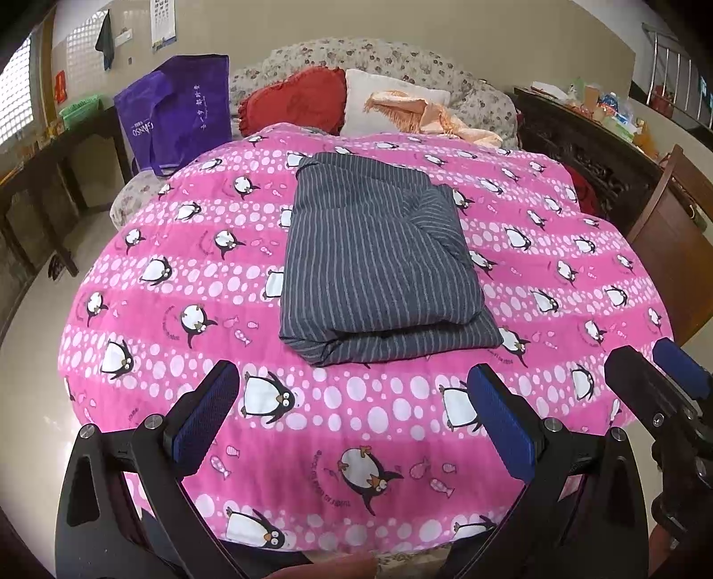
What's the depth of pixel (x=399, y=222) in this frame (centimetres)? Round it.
33

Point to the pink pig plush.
can't see any pink pig plush

